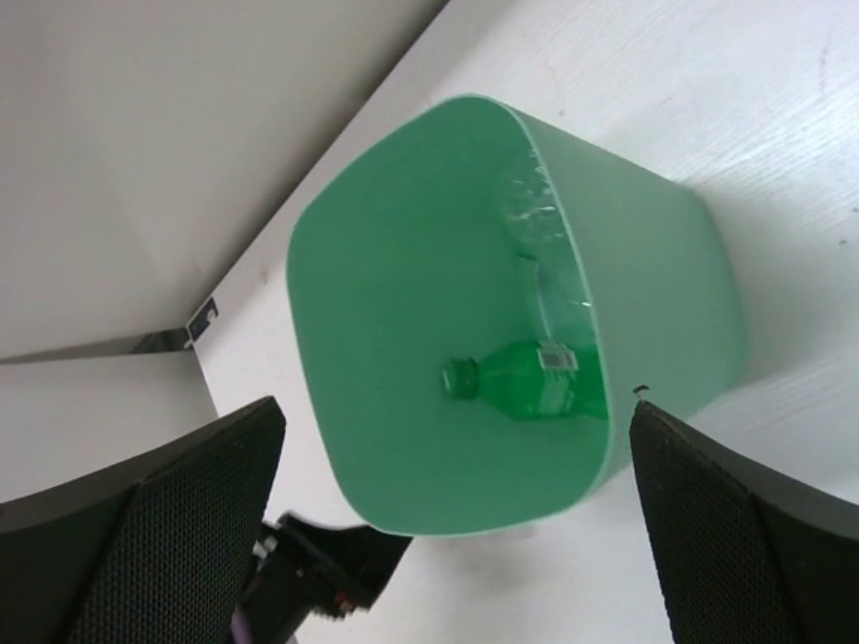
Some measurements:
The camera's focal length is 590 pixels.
From the hand's current position, the green bottle is to the right.
The straight-line distance between the gripper tips and the mint-green bin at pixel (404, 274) is 281 millimetres.
The green bottle lies ahead of the gripper tips, along the gripper axis, by 191 millimetres.
